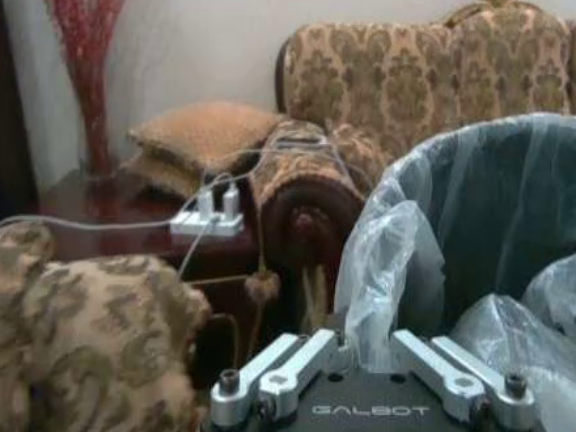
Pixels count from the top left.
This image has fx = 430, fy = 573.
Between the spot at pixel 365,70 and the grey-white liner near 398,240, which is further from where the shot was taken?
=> spot at pixel 365,70
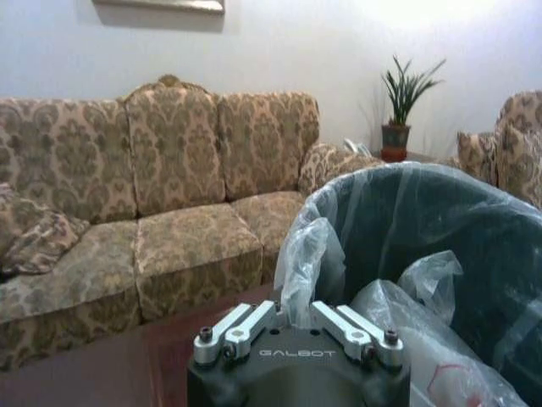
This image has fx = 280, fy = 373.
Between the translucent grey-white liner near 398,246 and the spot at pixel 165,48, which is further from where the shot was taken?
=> spot at pixel 165,48
